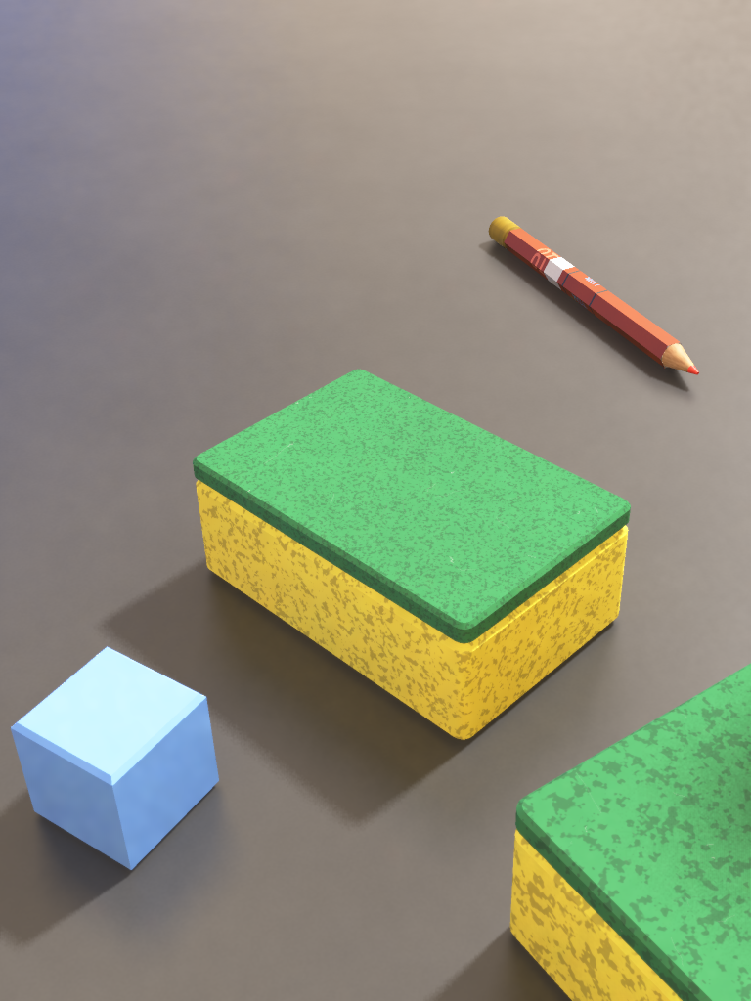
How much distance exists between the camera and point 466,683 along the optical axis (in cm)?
28.3

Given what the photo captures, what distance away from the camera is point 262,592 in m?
0.328

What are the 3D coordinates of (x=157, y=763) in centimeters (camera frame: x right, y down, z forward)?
(-4.4, 5.3, 26.4)

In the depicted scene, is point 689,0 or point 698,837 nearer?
point 698,837

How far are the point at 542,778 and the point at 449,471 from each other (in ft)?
0.252

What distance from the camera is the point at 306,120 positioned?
603 mm

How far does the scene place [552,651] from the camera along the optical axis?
305 mm

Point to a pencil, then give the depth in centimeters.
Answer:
(592, 296), 44.5 centimeters

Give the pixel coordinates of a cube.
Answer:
[117, 756]

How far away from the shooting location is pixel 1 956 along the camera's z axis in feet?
0.835

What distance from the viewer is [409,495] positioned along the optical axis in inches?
12.18

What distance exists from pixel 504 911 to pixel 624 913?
49 millimetres

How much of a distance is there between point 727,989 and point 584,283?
0.290m

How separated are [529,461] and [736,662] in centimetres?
6.9

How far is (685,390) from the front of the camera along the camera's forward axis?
41.0cm

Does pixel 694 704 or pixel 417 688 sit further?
pixel 417 688

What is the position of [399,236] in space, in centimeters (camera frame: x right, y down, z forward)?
(0.9, -10.2, 50.4)

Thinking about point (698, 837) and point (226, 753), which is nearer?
point (698, 837)

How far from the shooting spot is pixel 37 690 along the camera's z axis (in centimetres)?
31.2
